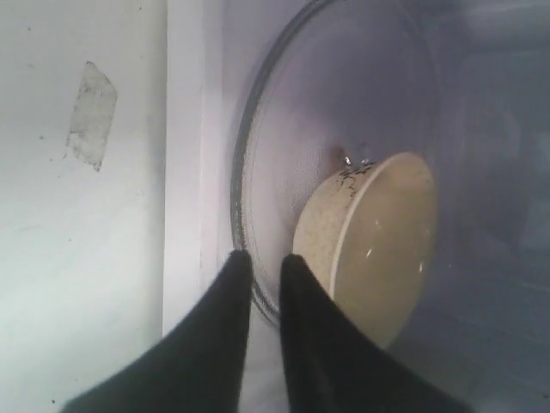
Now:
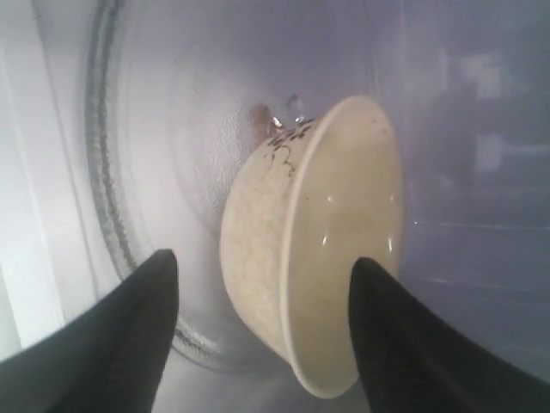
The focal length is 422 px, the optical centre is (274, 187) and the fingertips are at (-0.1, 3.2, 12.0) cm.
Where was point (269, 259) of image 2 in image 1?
[329, 246]
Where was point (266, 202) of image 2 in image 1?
[333, 210]
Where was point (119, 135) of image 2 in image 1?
[250, 152]
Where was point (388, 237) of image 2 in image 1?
[420, 261]
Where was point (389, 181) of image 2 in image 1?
[427, 220]
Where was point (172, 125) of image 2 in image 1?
[278, 149]
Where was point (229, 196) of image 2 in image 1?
[307, 203]
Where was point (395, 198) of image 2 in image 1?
[430, 232]
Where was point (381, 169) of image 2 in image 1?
[422, 209]
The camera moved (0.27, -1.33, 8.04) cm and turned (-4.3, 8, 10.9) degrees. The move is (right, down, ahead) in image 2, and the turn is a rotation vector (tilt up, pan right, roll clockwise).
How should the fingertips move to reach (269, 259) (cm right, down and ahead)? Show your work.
Same point in image 1: (329, 246)
Lens distortion: small
With the camera's turn undone = (329, 246) rotated by (4.3, -8, -10.9) degrees = (277, 208)
Disparity in y = 208 − 259 = -51 px
Pixels from centre = 208 − 187 = 21 px
Depth = (focal length × move down − pixels from centre × move ahead) ÷ disparity = (422 × (-1.33) − 21 × 8.04) ÷ (-51) = (-561.26 − 168.84) ÷ (-51) = -730.1 ÷ (-51) = 14.3 cm
Right of the camera = (x − centre x) × depth ÷ focal length = (269 − 274) × 14.3 ÷ 422 = -0.2 cm
Down from the camera = (y − centre y) × depth ÷ focal length = (259 − 187) × 14.3 ÷ 422 = 2.4 cm
Offset = (right, down, depth) − fingertips = (-0.2, 2.4, 14.3) − (-0.1, 3.2, 12.0) = (-0.1, -0.8, 2.3) cm
Between the fingers? no
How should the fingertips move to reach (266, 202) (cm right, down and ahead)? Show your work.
Same point in image 1: (333, 210)
Lens distortion: small
With the camera's turn undone = (333, 210) rotated by (4.3, -8, -10.9) degrees = (274, 172)
Disparity in y = 172 − 202 = -30 px
Pixels from centre = 172 − 187 = -15 px
Depth = (focal length × move down − pixels from centre × move ahead) ÷ disparity = (422 × (-1.33) − (-15) × 8.04) ÷ (-30) = (-561.26 − (-120.6)) ÷ (-30) = -440.66 ÷ (-30) = 14.7 cm
Right of the camera = (x − centre x) × depth ÷ focal length = (266 − 274) × 14.7 ÷ 422 = -0.3 cm
Down from the camera = (y − centre y) × depth ÷ focal length = (202 − 187) × 14.7 ÷ 422 = 0.5 cm
Offset = (right, down, depth) − fingertips = (-0.3, 0.5, 14.7) − (-0.1, 3.2, 12.0) = (-0.2, -2.7, 2.7) cm
Between the fingers? no
